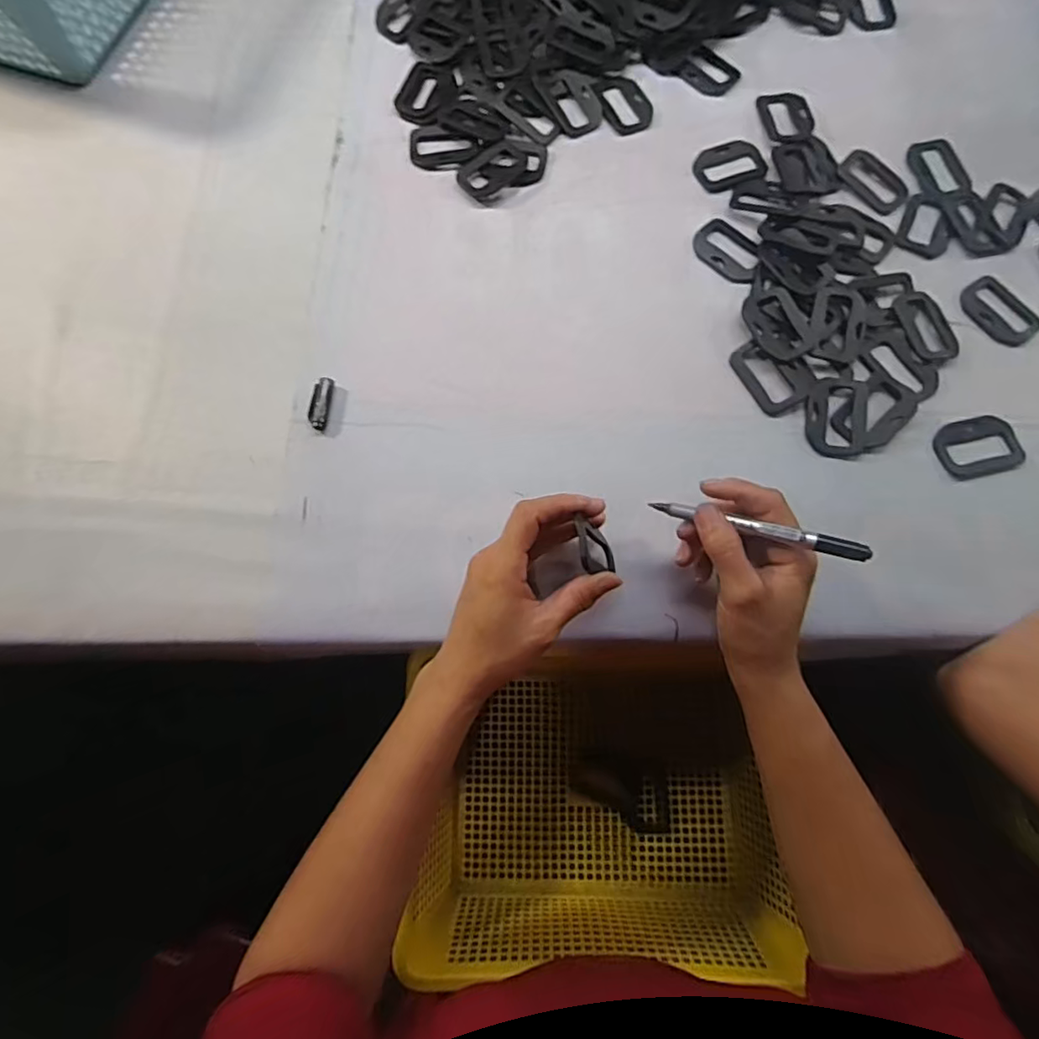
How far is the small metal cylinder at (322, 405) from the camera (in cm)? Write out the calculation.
Edges: (325, 377), (316, 431)
True size across the line of sight ~ 4.2 cm
Apparent size = sqrt((325 - 316)**2 + (431 - 377)**2) = 55 px
Focal length ~ 580 px
Distance = focal length * true size / apparent size = 580 * 4.2 / 55 = 44.3 cm
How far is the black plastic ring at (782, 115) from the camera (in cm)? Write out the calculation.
Edges: (758, 118), (814, 118)
True size across the line of sight ~ 4.9 cm
Apparent size = 814 - 758 = 56 px
Distance = focal length * true size / apparent size = 580 * 4.9 / 56 = 50.8 cm
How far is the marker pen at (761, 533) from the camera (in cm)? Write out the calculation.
Edges: (649, 505), (873, 556)
True size across the line of sight ~ 13.5 cm
Apparent size = sqrt((873 - 649)**2 + (556 - 505)**2) = 230 px
Distance = focal length * true size / apparent size = 580 * 13.5 / 230 = 34.0 cm
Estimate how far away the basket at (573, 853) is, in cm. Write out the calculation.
Edges: (392, 949), (806, 949)
True size across the line of sight ~ 34.7 cm
Apparent size = 806 - 392 = 414 px
Distance = focal length * true size / apparent size = 580 * 34.7 / 414 = 48.6 cm
